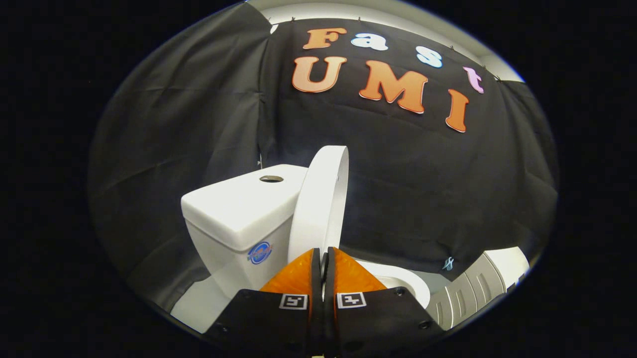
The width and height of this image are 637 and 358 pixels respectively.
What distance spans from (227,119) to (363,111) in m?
0.84

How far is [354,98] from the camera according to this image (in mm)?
837

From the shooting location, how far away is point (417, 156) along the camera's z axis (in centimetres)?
84.1

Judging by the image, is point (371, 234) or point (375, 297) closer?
point (375, 297)

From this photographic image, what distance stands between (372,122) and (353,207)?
2.069 ft

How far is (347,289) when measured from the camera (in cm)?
8.0

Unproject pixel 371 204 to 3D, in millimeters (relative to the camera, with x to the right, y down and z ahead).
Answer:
(311, 141, 1022)

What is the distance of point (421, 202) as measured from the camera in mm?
912

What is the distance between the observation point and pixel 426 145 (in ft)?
2.63

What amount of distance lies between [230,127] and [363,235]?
125.6 centimetres

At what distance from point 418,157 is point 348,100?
0.57m

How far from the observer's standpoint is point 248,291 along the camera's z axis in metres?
0.07

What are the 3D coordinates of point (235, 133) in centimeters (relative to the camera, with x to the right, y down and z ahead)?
(-57.4, -39.7, 90.9)

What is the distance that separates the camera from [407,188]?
0.91 m

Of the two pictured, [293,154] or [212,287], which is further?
[293,154]

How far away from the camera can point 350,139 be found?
937 mm

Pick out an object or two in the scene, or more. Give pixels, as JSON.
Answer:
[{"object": "white ceramic rectangular toilet tank", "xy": [239, 219]}, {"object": "small round blue sticker", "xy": [260, 252]}, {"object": "round metallic flush button", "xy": [271, 179]}, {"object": "glossy white oval toilet lid", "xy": [321, 204]}]

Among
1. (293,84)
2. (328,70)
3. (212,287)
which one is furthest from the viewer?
(293,84)
